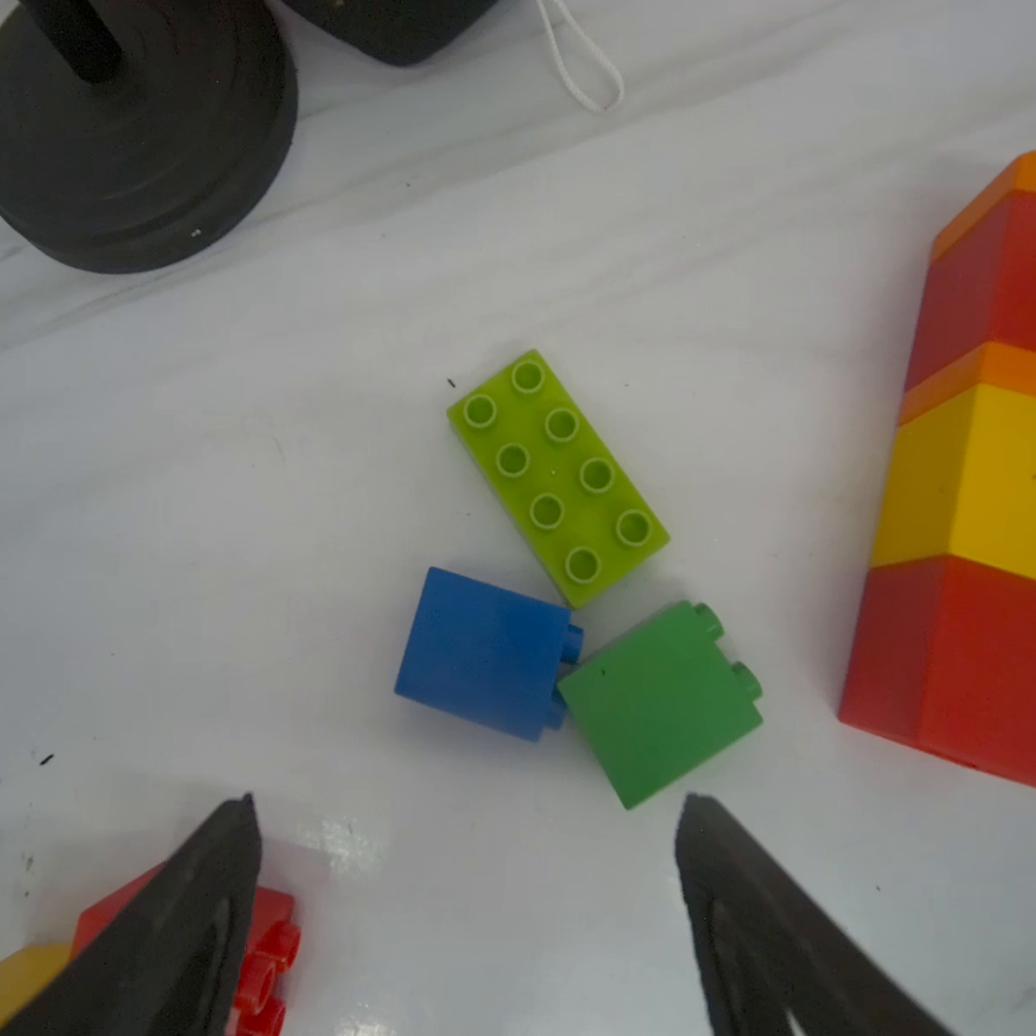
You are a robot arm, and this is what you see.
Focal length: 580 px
Tell me the width of the blue brick located at x=492, y=641 in the real world. I need it in millimeters. 38 millimetres
Planning a pinch grasp: is the small green brick located at x=660, y=699 narrower than the 27 millimetres finger gap? Yes or no? no
Give the depth of the small green brick located at x=660, y=699 relative to the camera. I need it in millimeters. 140 millimetres
Estimate the true distance between the blue brick located at x=492, y=641 and the small green brick located at x=660, y=699. I need it in millimeters. 42 millimetres
